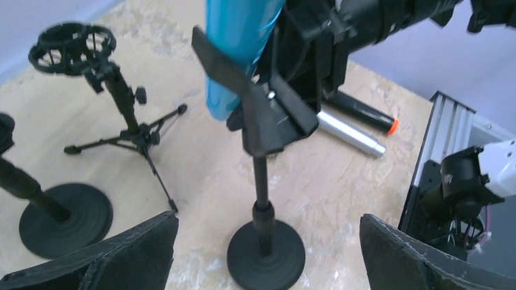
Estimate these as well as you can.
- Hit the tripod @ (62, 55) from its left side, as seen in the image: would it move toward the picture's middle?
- yes
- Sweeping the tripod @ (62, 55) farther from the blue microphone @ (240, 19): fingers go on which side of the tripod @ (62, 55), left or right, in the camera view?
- right
